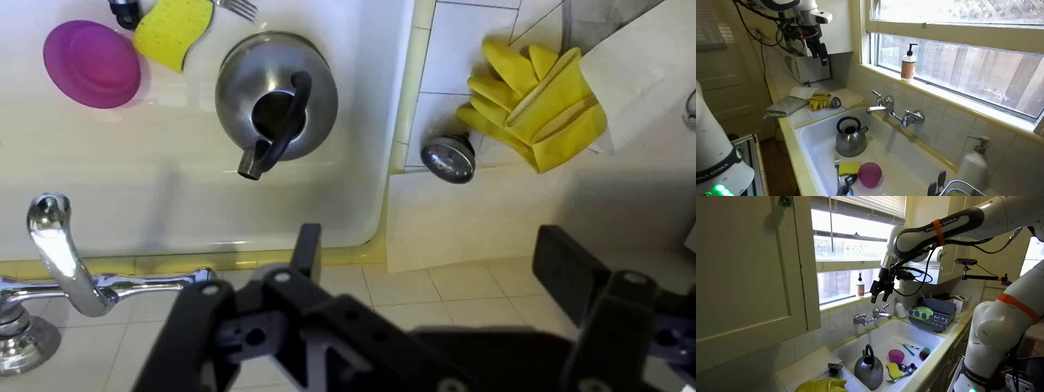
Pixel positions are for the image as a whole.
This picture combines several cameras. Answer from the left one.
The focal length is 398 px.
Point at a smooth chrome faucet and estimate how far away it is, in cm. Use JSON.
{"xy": [59, 260], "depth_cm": 34.7}
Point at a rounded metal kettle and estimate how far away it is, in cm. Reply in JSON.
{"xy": [263, 76], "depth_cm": 55.9}
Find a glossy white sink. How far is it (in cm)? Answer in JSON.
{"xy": [348, 190], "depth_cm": 70.6}
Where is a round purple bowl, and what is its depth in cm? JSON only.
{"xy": [92, 65], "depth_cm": 59.7}
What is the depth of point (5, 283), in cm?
44.8
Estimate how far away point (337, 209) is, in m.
0.699
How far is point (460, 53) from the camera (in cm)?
50.6
